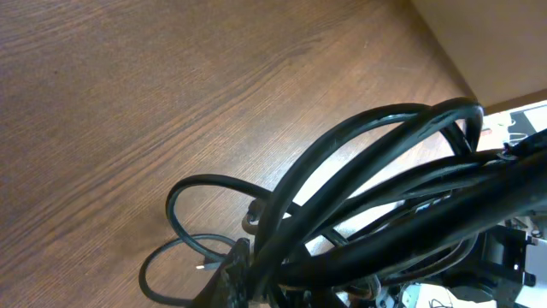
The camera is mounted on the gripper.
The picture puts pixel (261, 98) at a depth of 39.7cm.
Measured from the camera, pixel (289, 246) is 8.2cm away.
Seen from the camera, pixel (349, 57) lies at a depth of 51.5cm.
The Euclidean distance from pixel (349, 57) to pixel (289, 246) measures 49.9cm.
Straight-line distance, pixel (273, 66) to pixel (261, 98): 6.2cm.
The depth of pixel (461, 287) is 31.8cm.
